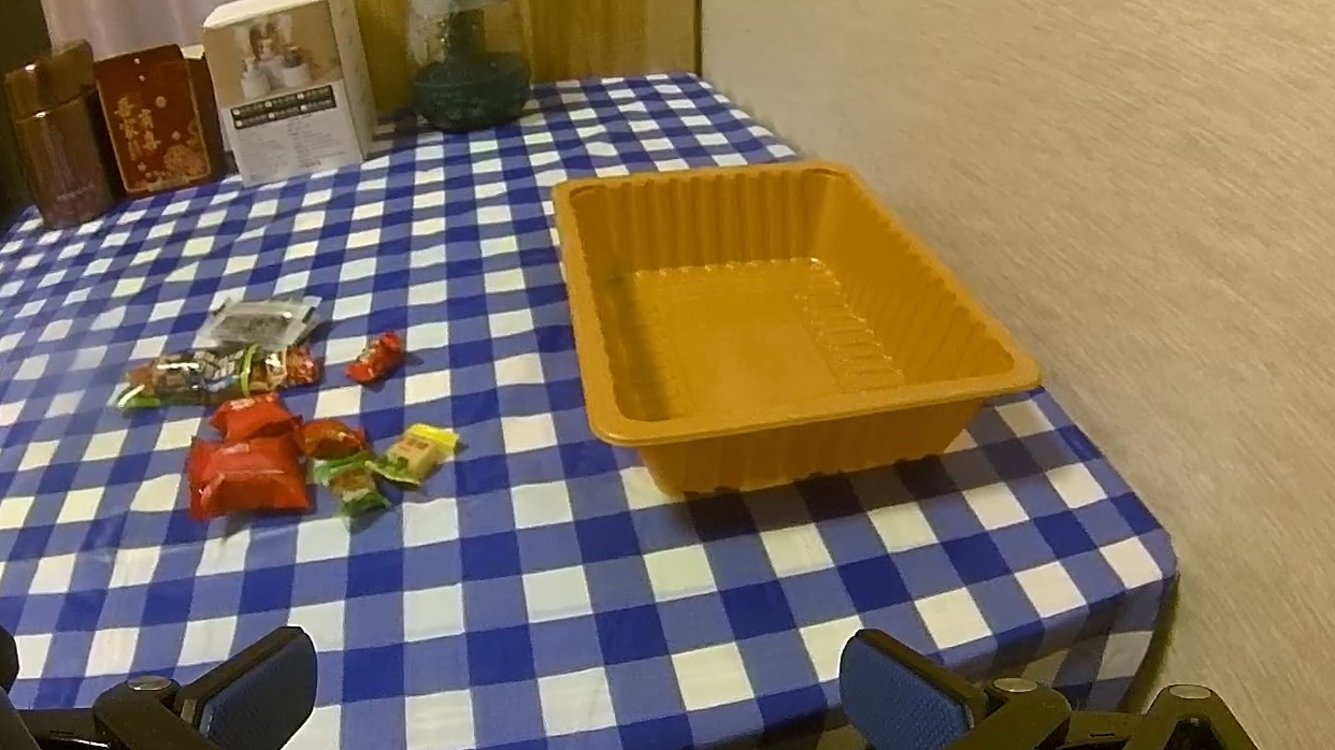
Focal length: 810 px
Operator: Dragging both straight at the camera, does the red candy at (243, 477) reach it after the brown canister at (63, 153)?
Robot: No.
Operator: If pixel rows were numbered from the bottom of the photo upward, which of the brown canister or the red candy at (243, 477) would sit on a lower-numbered row?
Robot: The red candy.
Operator: If the camera's near clipping plane were pushed steadily outward, which of the brown canister or the red candy at (243, 477) would get clipped first?
Robot: The red candy.
Operator: Suppose the robot's fingers can barely span the brown canister. Would they span the red candy at (243, 477)?
Robot: Yes.
Operator: If the brown canister were set centered on the red candy at (243, 477), would some of the red candy at (243, 477) still show around it when seen from above?
Robot: No.
Operator: Suppose two copies of the red candy at (243, 477) slid sideways at the same speed in opposite directions. Which way, left or right, is the one that exits the photo last going?
Robot: Right.
